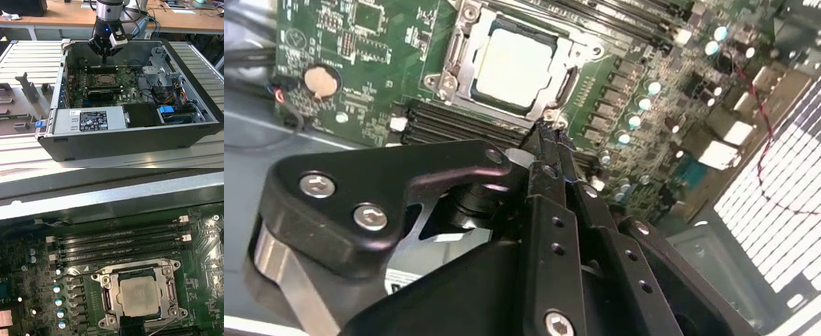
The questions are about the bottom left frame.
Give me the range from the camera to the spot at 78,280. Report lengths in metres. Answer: Approximately 0.260 metres.
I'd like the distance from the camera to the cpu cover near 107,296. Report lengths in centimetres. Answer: Approximately 26.1 centimetres.
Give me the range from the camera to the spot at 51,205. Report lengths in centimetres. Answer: Approximately 11.4 centimetres.
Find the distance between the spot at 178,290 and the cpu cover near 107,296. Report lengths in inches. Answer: Approximately 3.2 inches.
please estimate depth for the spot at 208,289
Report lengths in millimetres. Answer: Approximately 257 millimetres.
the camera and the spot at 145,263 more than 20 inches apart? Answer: Nope.
